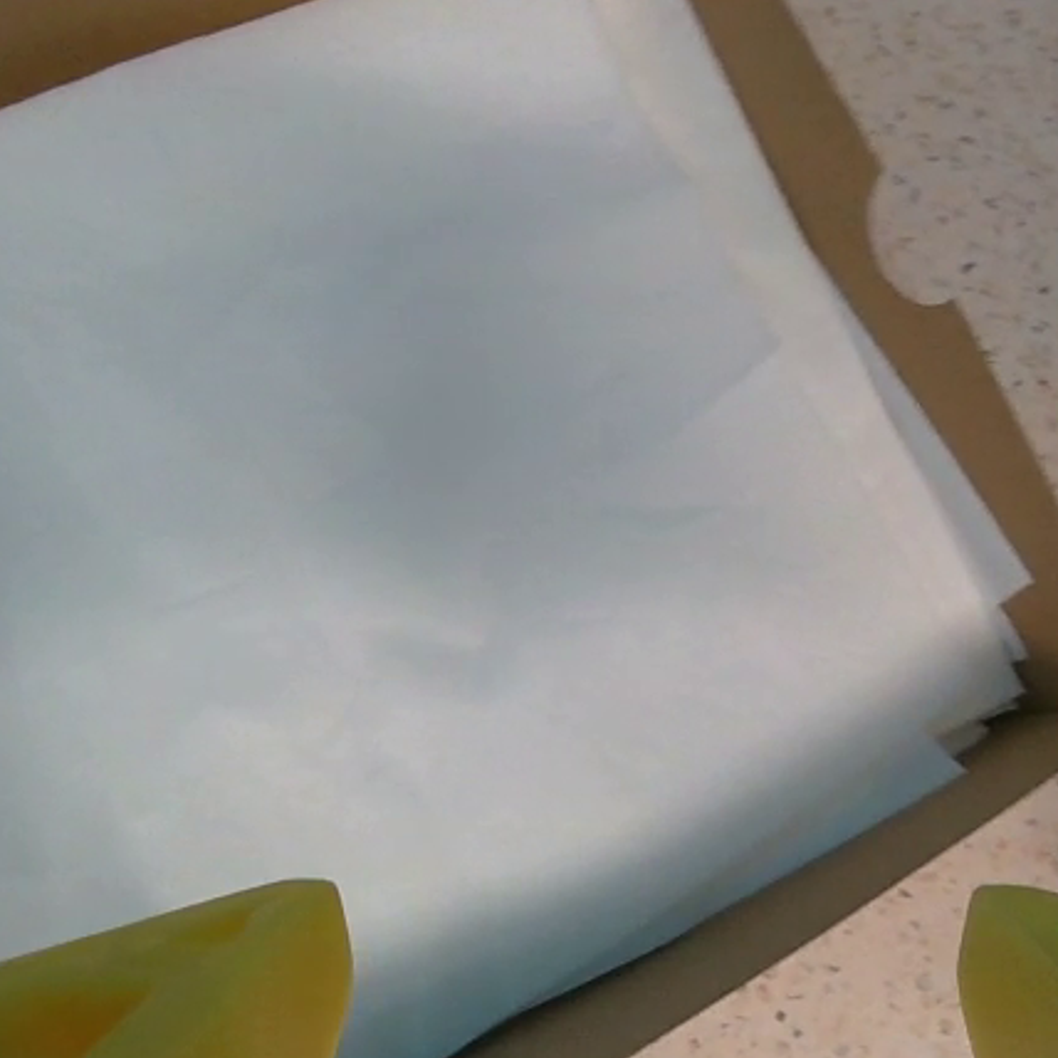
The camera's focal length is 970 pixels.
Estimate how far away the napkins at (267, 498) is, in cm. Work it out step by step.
True span ≈ 20.2 cm
Opposite edges: (30, 99), (560, 992)
Apparent span = √((560 − 30)² + (992 − 99)²) = 1038 px
Depth = focal length × true span ÷ apparent span = 970 × 20.2 ÷ 1038 = 18.9 cm
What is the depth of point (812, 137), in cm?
21.1
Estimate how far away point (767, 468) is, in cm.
21.4
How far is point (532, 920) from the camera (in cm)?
18.6
